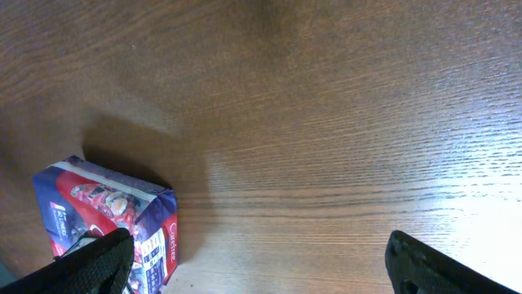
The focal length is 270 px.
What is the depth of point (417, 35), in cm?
14.3
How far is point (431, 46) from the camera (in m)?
0.143
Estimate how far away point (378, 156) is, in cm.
17.7
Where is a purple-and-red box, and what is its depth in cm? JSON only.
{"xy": [95, 200], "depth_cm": 22.1}
